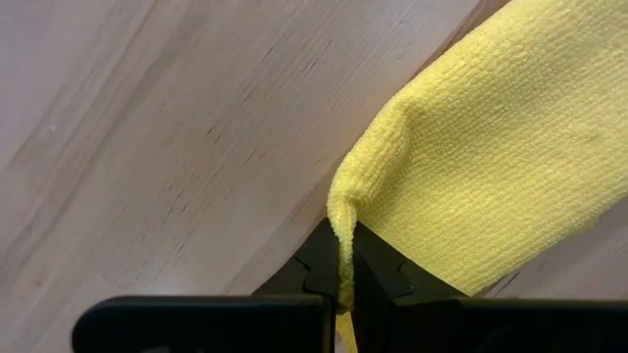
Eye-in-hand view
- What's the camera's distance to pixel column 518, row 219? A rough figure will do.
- ~10 cm.
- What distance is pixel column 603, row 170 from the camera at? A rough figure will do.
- ~10 cm.
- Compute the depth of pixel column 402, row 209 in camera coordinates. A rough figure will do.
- ~11 cm.
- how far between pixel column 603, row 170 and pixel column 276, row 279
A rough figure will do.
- ~11 cm.
